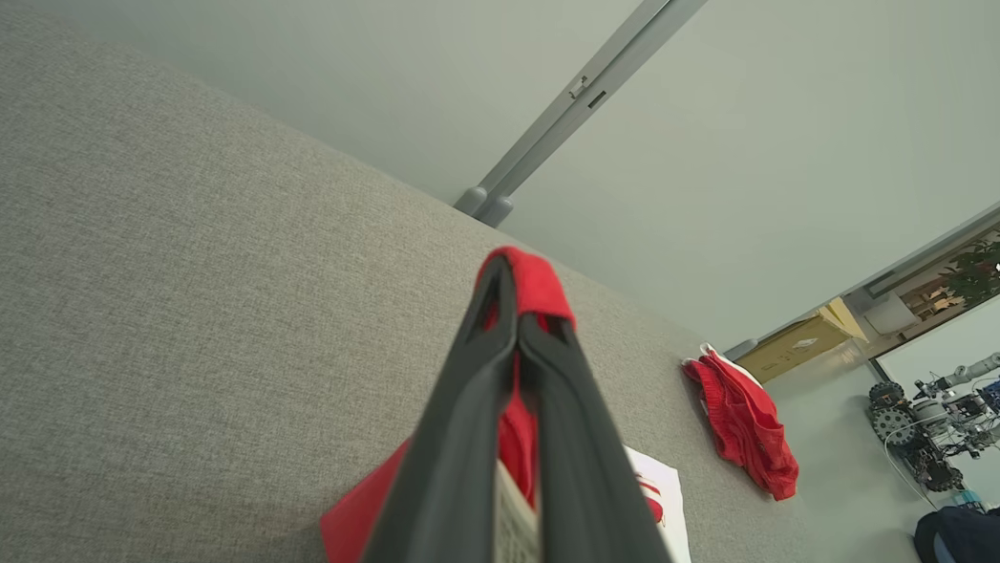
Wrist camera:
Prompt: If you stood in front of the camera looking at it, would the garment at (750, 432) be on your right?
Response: no

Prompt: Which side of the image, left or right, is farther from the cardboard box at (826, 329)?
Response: left

